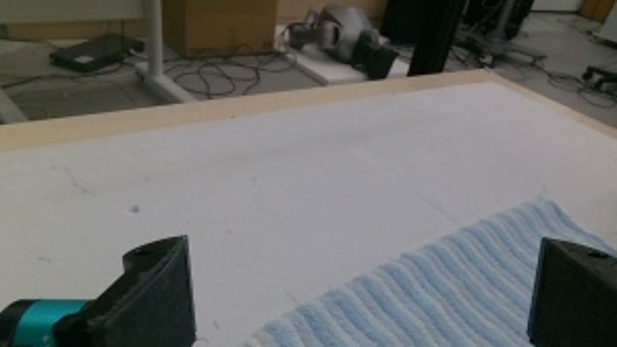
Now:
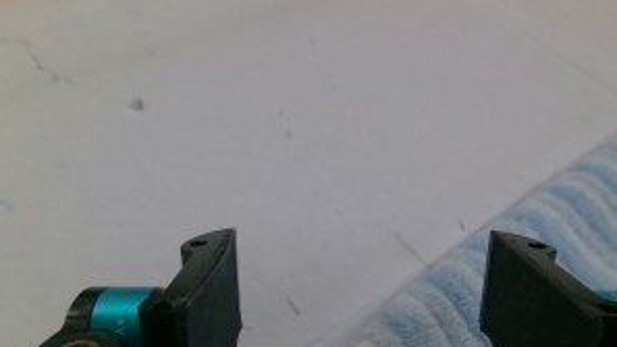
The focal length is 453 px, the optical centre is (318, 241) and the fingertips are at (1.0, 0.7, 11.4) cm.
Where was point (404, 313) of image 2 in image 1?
[279, 325]
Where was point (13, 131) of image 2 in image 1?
[54, 220]
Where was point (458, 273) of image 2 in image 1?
[313, 306]
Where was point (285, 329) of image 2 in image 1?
[209, 337]
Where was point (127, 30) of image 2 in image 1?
[134, 164]
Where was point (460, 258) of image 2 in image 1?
[318, 300]
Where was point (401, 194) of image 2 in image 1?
[293, 267]
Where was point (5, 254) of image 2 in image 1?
[43, 287]
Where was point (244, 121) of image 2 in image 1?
[201, 222]
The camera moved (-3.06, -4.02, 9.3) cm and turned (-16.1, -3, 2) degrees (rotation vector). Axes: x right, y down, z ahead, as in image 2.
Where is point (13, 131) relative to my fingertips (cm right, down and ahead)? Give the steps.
In image 1: (54, 220)
Lens distortion: small
Corrected for the turn = (54, 220) rotated by (16.1, 3, -2) degrees = (70, 99)
Disparity in x = 70 - 13 = 57 px
Pixels from centre = 70 - 318 = -248 px
Depth = (focal length * move right - pixels from centre * move ahead) / disparity = (453 * (-3.06) - (-248) * 9.3) / 57 = (-1386.18 - (-2306.4)) / 57 = 920.22 / 57 = 16.1 cm
Right of the camera ~ -11.0 cm
Down from the camera ~ -3.9 cm
Offset = (right, down, depth) - fingertips = (-11.0, -3.9, 16.1) - (1.0, 0.7, 11.4) = (-12.0, -4.6, 4.7) cm
Between the fingers? no
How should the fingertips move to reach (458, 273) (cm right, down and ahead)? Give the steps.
In image 1: (313, 306)
Lens distortion: small
Corrected for the turn = (313, 306) rotated by (16.1, 3, -2) degrees = (337, 178)
Disparity in x = 337 - 458 = -121 px
Pixels from centre = 337 - 318 = 19 px
Depth = (focal length * move right - pixels from centre * move ahead) / disparity = (453 * (-3.06) - 19 * 9.3) / (-121) = (-1386.18 - 176.7) / (-121) = -1562.88 / (-121) = 12.9 cm
Right of the camera = (x - centre x) * depth / focal length = (458 - 318) * 12.9 / 453 = 4.0 cm
Down from the camera = (y - centre y) * depth / focal length = (273 - 241) * 12.9 / 453 = 0.9 cm
Offset = (right, down, depth) - fingertips = (4.0, 0.9, 12.9) - (1.0, 0.7, 11.4) = (3.0, 0.2, 1.5) cm
Between the fingers? no
